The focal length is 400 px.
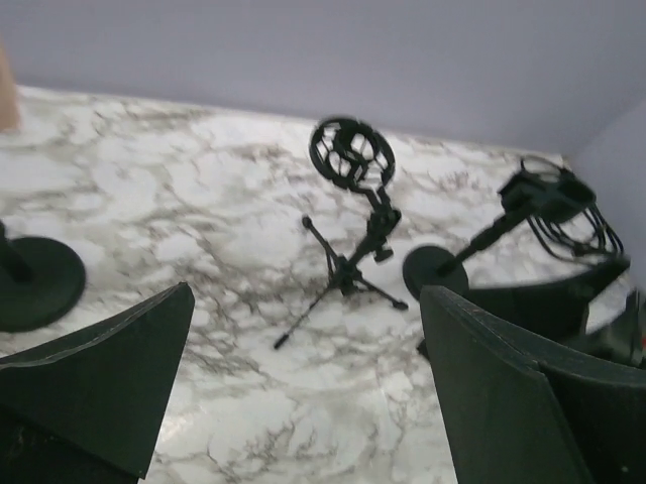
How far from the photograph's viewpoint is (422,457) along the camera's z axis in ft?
1.563

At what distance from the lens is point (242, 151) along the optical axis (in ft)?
2.013

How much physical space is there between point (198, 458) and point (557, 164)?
909 millimetres

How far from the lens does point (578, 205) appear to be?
422mm

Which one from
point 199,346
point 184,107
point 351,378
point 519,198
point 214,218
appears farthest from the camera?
point 184,107

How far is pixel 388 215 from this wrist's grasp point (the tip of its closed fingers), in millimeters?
249

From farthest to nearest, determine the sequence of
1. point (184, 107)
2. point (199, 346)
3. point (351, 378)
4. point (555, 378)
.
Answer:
point (184, 107) → point (351, 378) → point (199, 346) → point (555, 378)

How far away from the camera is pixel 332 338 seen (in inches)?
20.20

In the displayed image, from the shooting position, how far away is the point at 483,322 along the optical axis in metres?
0.103

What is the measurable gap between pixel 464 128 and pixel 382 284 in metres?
0.406

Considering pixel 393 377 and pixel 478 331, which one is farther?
pixel 393 377

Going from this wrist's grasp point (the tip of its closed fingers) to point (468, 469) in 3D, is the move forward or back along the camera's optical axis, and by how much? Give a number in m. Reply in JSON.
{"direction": "back", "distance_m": 0.046}

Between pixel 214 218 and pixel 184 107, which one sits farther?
pixel 184 107

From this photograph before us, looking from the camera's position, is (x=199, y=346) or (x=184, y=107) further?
(x=184, y=107)

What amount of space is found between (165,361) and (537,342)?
0.346 ft

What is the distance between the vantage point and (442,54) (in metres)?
0.621

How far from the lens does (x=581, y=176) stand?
905mm

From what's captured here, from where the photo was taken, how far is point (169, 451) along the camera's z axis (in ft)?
1.305

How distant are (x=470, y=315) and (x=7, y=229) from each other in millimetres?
531

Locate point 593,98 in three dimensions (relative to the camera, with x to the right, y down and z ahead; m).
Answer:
(0.519, -0.289, 0.759)

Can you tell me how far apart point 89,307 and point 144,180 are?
0.185m

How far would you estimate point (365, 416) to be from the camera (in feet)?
1.569

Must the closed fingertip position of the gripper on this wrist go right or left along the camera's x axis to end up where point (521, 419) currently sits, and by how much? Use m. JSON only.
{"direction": "right", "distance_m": 0.045}

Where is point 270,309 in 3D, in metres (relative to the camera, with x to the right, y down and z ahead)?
(-0.071, 0.079, 0.505)

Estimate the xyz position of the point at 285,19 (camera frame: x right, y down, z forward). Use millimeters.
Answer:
(-55, -308, 532)

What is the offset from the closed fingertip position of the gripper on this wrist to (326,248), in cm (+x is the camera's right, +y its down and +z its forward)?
(0.7, -1.6, 40.3)

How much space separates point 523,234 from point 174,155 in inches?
24.37
